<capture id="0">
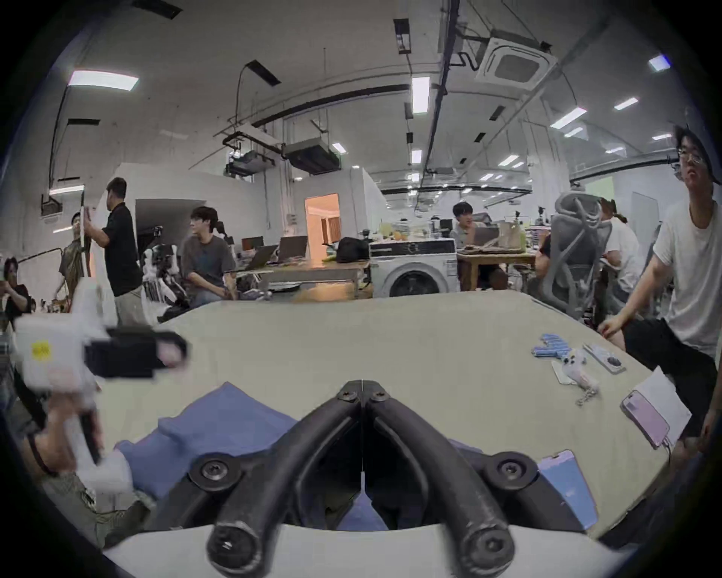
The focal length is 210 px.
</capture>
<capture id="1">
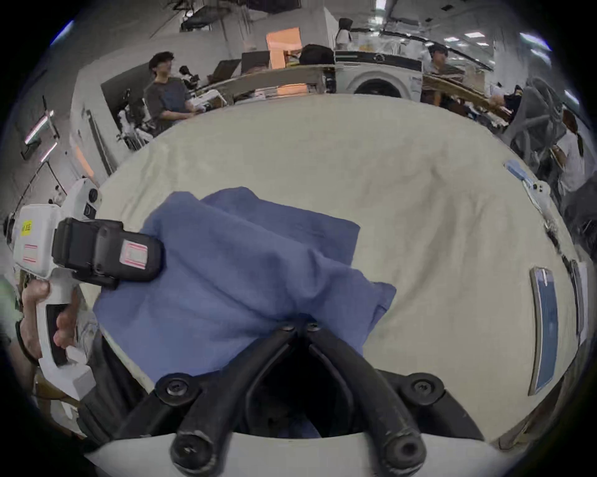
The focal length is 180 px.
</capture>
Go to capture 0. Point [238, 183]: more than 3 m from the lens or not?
yep
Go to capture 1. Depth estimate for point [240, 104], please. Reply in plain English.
As far as I can tell, point [240, 104] is 0.83 m from the camera.
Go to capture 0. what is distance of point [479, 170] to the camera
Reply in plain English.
Point [479, 170] sits 6.95 m from the camera.
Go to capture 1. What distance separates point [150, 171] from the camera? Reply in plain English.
The camera sees point [150, 171] at a depth of 0.35 m.
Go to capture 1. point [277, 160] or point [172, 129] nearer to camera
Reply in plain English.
In the comparison between point [277, 160] and point [172, 129], the closer to the camera is point [277, 160].
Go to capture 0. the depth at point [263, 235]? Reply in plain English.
The scene depth at point [263, 235] is 5.88 m.
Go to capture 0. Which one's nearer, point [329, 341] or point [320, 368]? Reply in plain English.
Comparing how far point [329, 341] and point [320, 368] are from the camera, the nearer is point [320, 368].
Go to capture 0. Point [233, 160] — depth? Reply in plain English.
From where the picture was taken, point [233, 160] is about 4.49 m away.
